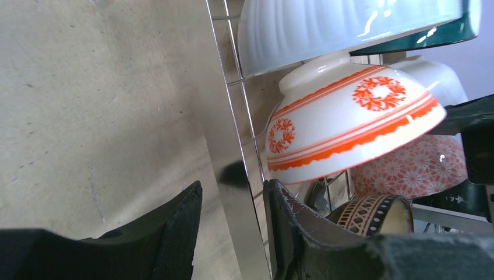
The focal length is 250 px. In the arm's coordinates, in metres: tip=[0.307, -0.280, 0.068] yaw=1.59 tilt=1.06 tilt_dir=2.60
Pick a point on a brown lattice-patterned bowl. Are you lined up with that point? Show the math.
Brown lattice-patterned bowl: pixel (373, 213)
Where the gripper would land if it went straight down: (189, 175)
Gap right in the picture ≈ 0.093 m
Gap up in the picture ≈ -0.026 m
Picture right, in the arm's axes = (cos(yaw), sin(yaw)) = (cos(1.59), sin(1.59)) = (-0.019, 1.000)
Picture up, in the arm's axes = (-sin(yaw), cos(yaw)) = (-1.000, -0.019)
Move = gap right · picture right + gap up · picture up = 0.093 · (-0.019, 1.000) + (-0.026) · (-1.000, -0.019) = (0.024, 0.093) m
Goal = tip + move = (0.307, -0.280) + (0.024, 0.093) = (0.331, -0.187) m
Distance to move = √(0.024² + 0.093²) = 0.096 m
Lined up (within 0.02 m)? 0.096 ≥ 0.02, so no
